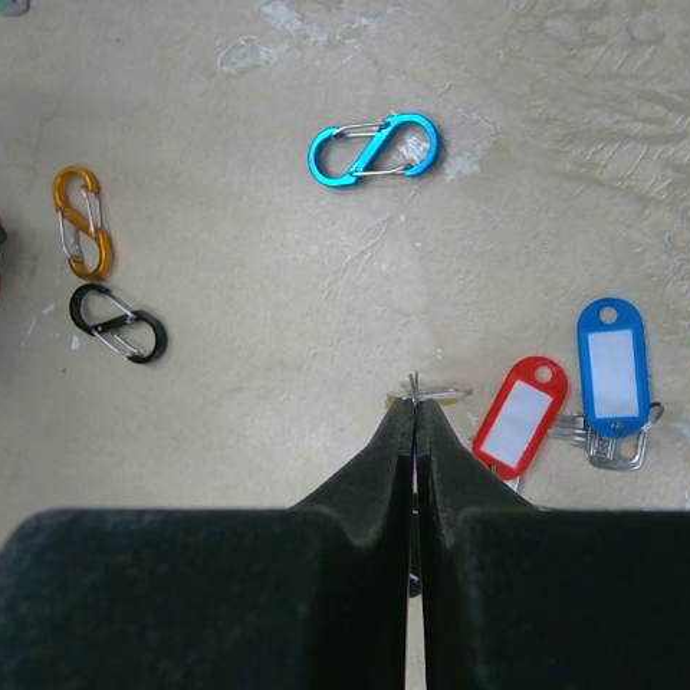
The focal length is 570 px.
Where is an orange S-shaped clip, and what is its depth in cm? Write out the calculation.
Position in the image: (88, 223)
Edge pixels: (70, 167), (94, 280)
Apparent span = √((94 − 70)² + (280 − 167)²) = 116 px
Physical span ≈ 5.3 cm
Distance = focal length × physical span / apparent span = 570 × 5.3 / 116 = 26.0 cm
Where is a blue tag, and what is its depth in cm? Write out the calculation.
Position in the image: (613, 341)
Edge pixels: (607, 297), (620, 436)
Apparent span = √((620 − 607)² + (436 − 297)²) = 140 px
Physical span ≈ 4.8 cm
Distance = focal length × physical span / apparent span = 570 × 4.8 / 140 = 19.5 cm
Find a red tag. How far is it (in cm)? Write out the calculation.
Position in the image: (529, 401)
Edge pixels: (493, 401), (548, 431)
Apparent span = √((548 − 493)² + (431 − 401)²) = 63 px
Physical span ≈ 2.3 cm
Distance = focal length × physical span / apparent span = 570 × 2.3 / 63 = 20.8 cm
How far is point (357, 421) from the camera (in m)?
0.228
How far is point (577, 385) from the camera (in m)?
0.202
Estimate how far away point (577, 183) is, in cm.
19.5
